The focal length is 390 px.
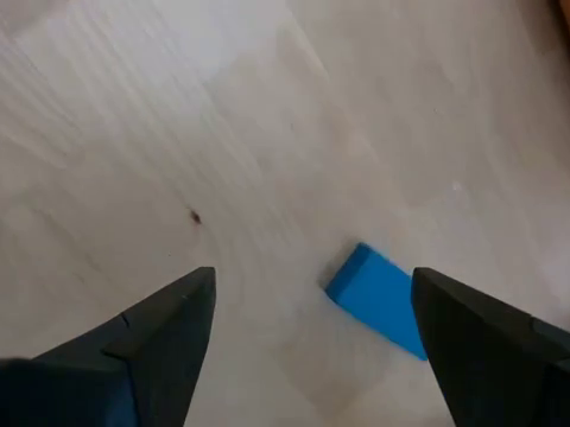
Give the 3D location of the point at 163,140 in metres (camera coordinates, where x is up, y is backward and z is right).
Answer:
(0.029, -0.153, -0.049)

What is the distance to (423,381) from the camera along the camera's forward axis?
0.20 m

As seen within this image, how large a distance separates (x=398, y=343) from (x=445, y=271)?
1.75 inches

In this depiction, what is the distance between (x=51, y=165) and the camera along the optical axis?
14.5 cm

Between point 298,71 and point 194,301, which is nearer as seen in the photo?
point 194,301

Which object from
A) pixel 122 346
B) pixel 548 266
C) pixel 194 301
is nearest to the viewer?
pixel 122 346

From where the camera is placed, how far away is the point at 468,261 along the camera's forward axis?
0.645ft

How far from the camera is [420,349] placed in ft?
0.60

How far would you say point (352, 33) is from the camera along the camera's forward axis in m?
0.16

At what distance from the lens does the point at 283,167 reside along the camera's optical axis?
166 mm

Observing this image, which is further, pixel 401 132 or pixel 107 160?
pixel 401 132

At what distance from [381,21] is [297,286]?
0.12m

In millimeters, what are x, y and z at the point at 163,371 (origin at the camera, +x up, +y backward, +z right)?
(-29, -70, -22)

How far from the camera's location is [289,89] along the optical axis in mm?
161

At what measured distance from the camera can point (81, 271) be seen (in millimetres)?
154

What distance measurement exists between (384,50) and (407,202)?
0.226 feet

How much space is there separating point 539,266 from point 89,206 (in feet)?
0.73
